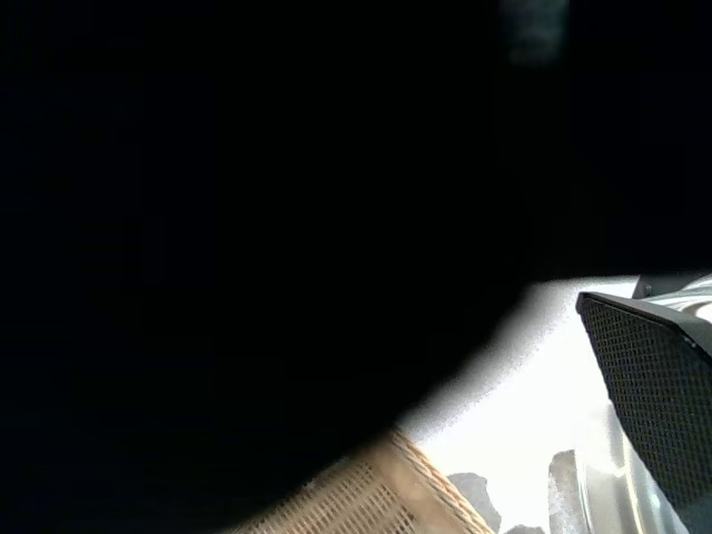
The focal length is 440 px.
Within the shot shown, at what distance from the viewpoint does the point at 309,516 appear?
1.102 ft

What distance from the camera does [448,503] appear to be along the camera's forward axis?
318 millimetres

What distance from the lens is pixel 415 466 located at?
338 millimetres

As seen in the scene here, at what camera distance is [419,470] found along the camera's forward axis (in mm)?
334

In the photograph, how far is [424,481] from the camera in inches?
12.95

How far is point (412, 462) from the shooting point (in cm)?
34.0

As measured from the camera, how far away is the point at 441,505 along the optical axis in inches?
12.58

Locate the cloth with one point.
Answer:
(221, 221)
